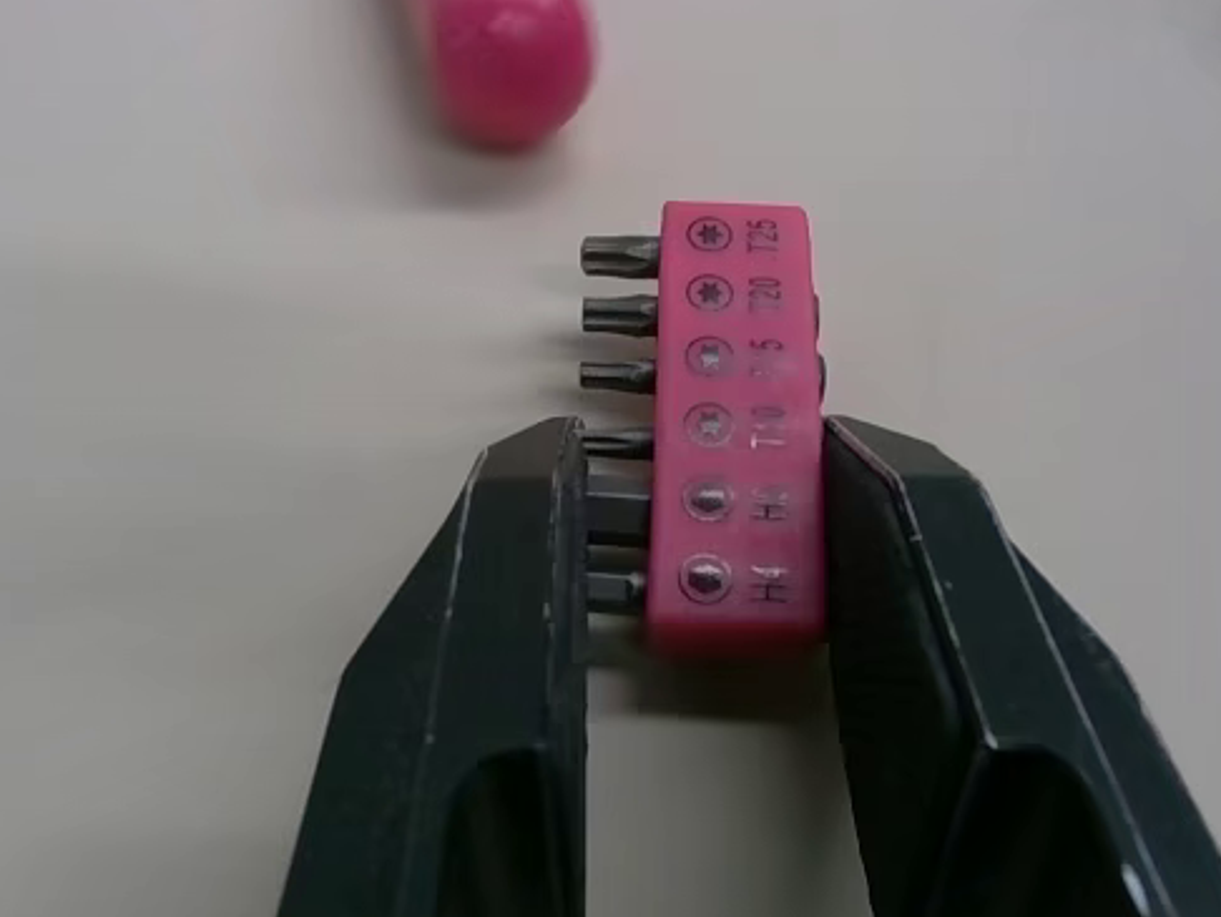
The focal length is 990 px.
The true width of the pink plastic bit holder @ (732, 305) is 1.6 centimeters.
